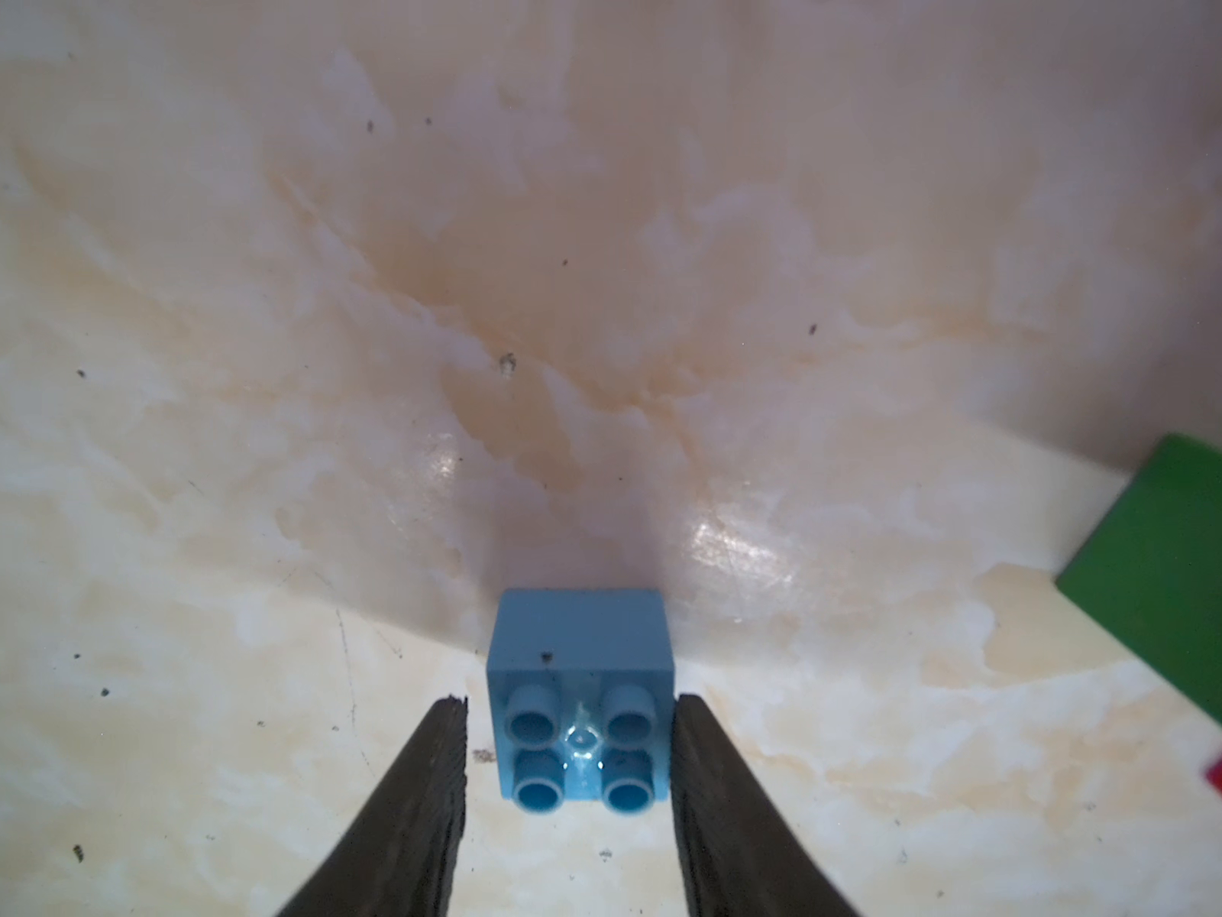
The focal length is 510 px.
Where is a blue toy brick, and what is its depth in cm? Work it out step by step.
Position in the image: (578, 670)
Edges: (490, 701), (674, 701)
Apparent span = 674 − 490 = 184 px
True span ≈ 3.0 cm
Distance = focal length × true span / apparent span = 510 × 3.0 / 184 = 8.3 cm
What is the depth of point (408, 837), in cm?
6.9
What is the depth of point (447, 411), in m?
0.088
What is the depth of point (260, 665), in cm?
11.2
